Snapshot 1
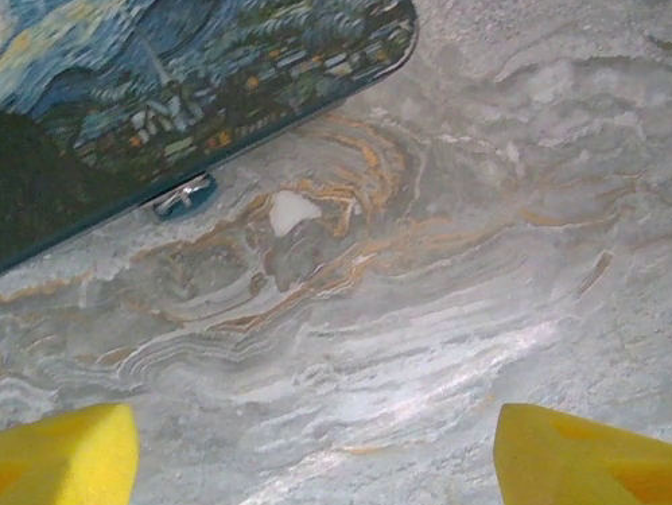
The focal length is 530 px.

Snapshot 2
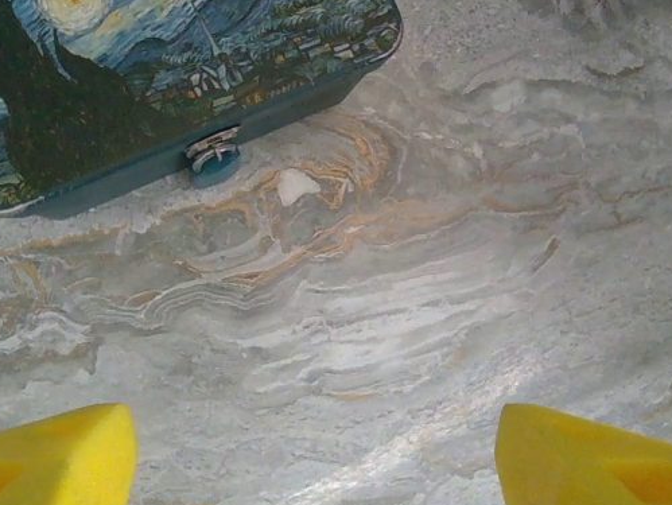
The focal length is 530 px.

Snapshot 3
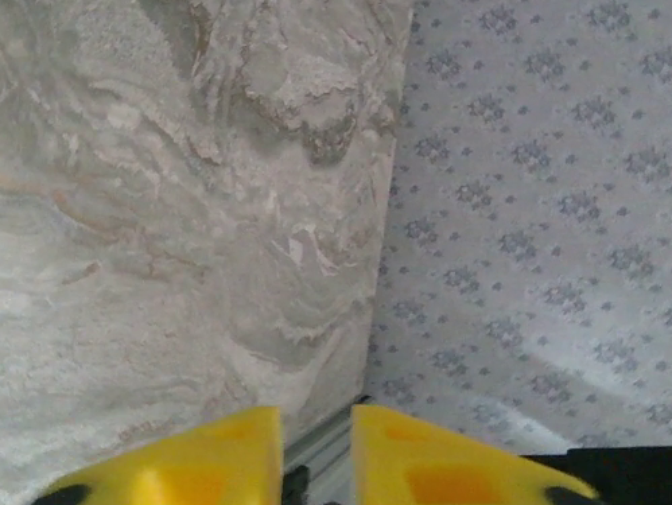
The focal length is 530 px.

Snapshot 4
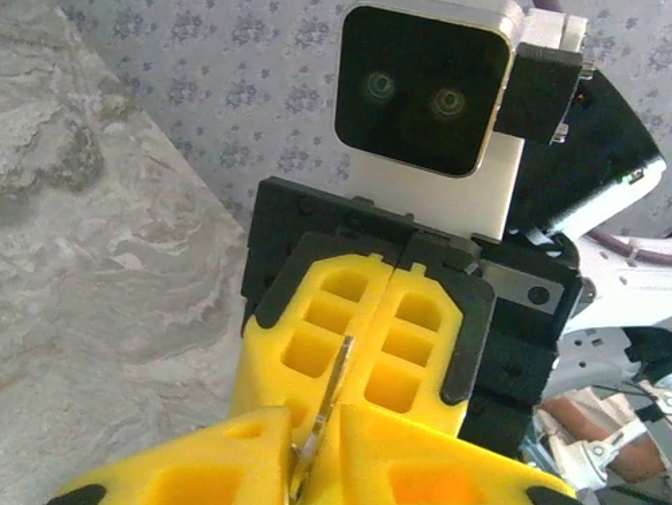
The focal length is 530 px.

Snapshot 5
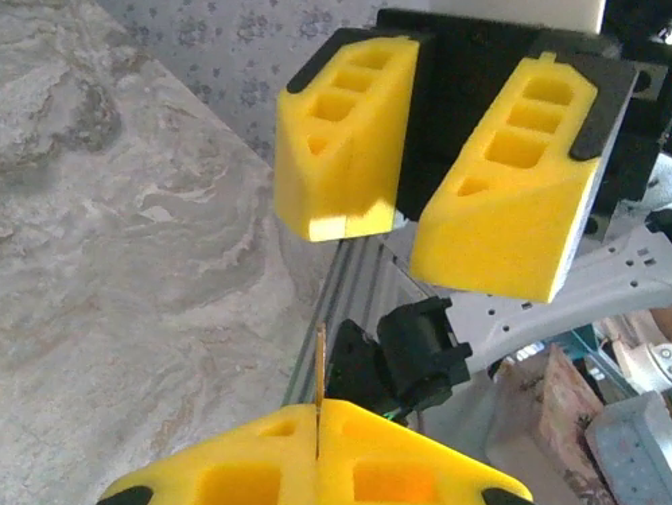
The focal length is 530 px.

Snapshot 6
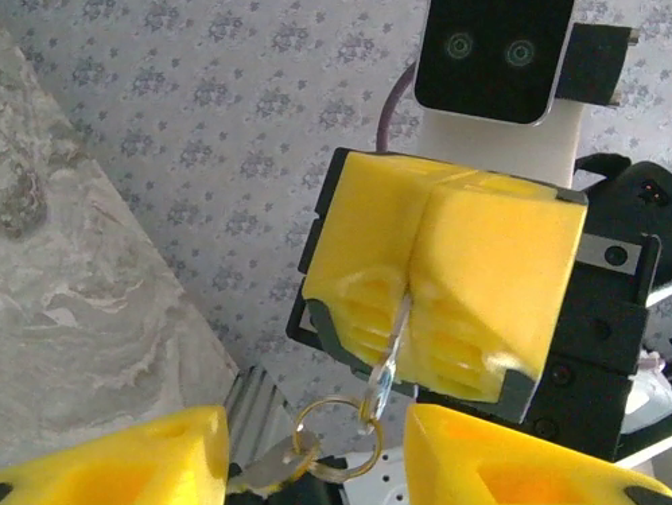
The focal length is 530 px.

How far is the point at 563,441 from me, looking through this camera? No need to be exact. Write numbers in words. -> Fourteen centimetres
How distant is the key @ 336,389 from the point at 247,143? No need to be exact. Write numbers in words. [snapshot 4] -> Sixty-eight centimetres
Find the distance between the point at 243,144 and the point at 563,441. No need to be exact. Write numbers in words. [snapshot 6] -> Sixty-four centimetres
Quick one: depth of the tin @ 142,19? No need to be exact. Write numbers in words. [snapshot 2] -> Eighteen centimetres
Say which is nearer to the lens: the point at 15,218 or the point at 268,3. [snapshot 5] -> The point at 15,218
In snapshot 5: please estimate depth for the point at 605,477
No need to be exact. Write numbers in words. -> Seventy-one centimetres
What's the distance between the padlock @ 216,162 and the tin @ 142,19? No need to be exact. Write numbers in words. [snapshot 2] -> Seven centimetres
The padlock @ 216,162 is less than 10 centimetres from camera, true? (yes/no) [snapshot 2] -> No
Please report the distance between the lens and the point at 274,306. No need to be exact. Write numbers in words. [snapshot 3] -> Forty-eight centimetres
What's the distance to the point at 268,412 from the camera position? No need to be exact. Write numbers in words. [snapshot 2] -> Twenty-seven centimetres
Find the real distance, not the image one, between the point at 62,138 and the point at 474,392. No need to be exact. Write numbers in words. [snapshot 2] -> Twenty-four centimetres
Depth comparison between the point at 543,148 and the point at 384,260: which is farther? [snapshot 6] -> The point at 543,148
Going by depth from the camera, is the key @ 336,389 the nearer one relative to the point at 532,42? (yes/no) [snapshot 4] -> Yes
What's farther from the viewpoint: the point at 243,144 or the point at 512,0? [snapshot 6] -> The point at 243,144
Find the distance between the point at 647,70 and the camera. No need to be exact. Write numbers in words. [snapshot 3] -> Sixty-three centimetres
